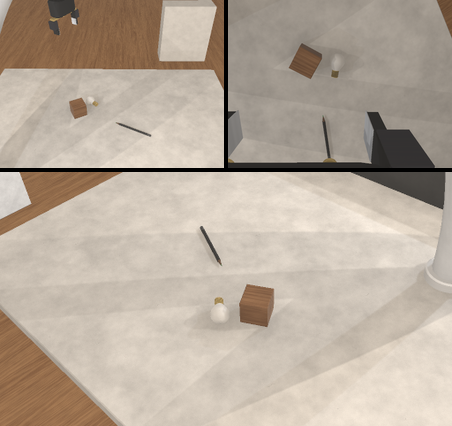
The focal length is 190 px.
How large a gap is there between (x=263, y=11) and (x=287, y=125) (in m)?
0.280

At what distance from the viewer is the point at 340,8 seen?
0.418 metres

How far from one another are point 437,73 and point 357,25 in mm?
241

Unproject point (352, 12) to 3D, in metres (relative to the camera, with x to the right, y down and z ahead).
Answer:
(0.026, -0.157, 0.424)

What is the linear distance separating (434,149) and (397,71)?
0.927ft

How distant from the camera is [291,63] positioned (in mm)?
396

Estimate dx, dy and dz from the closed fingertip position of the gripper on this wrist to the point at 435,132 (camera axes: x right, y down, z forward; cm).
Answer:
(29.7, 11.4, 43.5)

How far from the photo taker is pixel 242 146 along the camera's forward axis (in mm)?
509

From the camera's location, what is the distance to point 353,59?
0.459 meters

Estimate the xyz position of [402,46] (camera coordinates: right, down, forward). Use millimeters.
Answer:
(149, -89, 460)

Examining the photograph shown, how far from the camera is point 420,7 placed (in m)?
0.434

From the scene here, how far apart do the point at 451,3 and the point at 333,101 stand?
49.49 inches

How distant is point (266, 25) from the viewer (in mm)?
414

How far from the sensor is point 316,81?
18.43 inches

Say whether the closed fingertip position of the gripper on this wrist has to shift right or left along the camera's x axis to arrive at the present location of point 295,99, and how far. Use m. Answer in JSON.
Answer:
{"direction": "left", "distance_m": 0.088}

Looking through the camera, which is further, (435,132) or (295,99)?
(435,132)

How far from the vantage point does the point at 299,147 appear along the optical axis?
52.8 centimetres

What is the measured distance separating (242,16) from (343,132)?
372 millimetres

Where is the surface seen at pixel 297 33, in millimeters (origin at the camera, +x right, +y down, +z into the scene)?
(-96, -112, 427)

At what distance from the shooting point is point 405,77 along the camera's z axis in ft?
1.603

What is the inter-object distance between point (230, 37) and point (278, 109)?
0.197m
